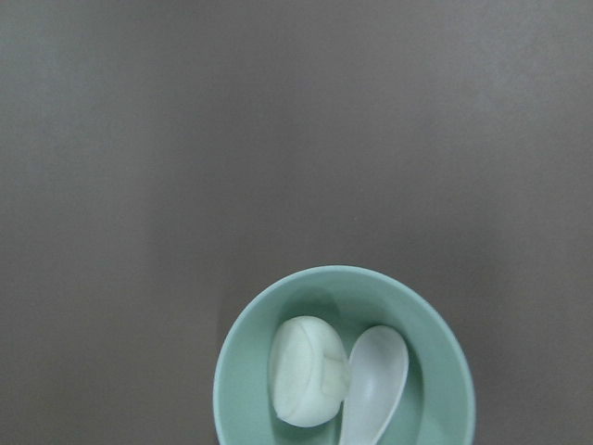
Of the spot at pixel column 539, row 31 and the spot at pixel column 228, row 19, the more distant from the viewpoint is the spot at pixel column 228, row 19.
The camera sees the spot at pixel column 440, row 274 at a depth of 0.273 metres.
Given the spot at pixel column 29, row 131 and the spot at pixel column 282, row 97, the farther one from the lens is the spot at pixel column 29, row 131.
